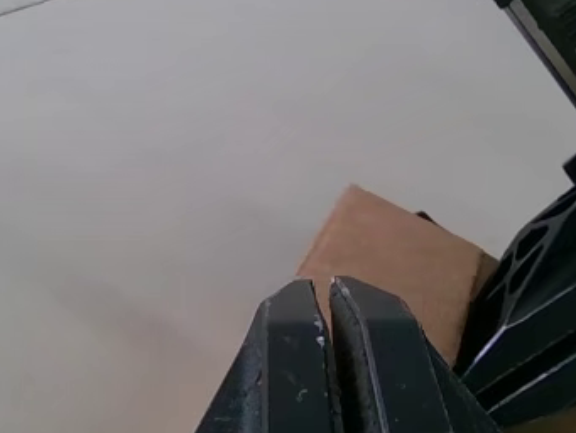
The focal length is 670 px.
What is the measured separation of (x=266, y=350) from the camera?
0.07m

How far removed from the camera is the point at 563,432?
0.12 meters

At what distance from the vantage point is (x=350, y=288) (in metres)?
0.09

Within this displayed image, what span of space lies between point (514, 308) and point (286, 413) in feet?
0.22

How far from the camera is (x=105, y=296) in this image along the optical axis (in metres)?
0.18

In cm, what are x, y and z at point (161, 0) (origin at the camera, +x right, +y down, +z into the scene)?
(-6.4, -10.8, 33.5)

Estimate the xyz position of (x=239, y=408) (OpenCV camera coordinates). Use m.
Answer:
(-0.005, 0.019, 0.065)

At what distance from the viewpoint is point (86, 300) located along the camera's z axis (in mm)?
182

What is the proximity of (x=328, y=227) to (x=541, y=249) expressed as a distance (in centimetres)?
4.2

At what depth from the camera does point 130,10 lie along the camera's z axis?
0.31 meters

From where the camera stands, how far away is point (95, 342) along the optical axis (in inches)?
6.79

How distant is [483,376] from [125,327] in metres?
0.10

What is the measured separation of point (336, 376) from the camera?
7.4cm

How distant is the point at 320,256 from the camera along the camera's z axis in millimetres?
131

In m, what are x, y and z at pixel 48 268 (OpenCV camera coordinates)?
(-0.068, 0.015, 0.185)
